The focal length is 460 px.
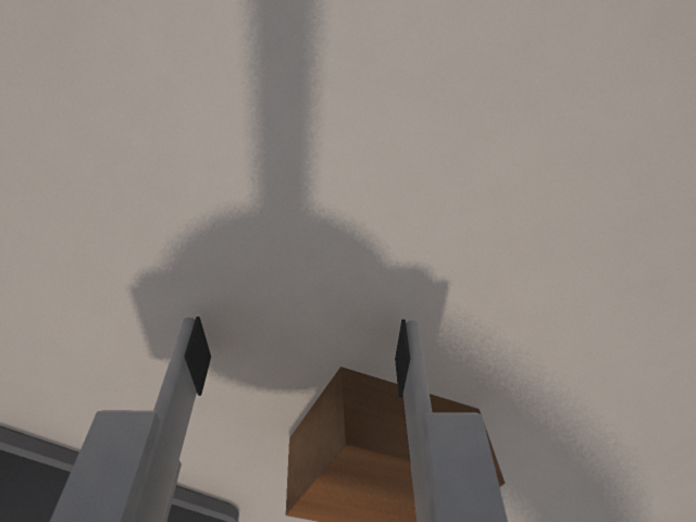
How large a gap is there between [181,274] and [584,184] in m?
0.12

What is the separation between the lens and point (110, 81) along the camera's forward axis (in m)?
0.10

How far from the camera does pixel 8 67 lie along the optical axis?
10.2 cm

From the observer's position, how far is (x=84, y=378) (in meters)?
0.16

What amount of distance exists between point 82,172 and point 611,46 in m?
0.13

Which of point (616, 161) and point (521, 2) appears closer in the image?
point (521, 2)

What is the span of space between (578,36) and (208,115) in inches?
3.47

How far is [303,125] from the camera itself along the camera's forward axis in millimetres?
113

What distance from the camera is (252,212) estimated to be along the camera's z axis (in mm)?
126

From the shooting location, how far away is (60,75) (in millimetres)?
103

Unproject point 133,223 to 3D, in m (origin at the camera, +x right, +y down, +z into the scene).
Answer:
(-0.059, -0.010, 0.126)

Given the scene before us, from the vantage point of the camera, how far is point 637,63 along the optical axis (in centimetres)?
10.9

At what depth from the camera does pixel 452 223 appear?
0.13 meters

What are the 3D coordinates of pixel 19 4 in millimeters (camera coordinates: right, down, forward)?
(-68, -53, 95)

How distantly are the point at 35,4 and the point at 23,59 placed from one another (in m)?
0.01

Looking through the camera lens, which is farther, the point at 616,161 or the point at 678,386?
the point at 678,386

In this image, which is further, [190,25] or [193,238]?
[193,238]
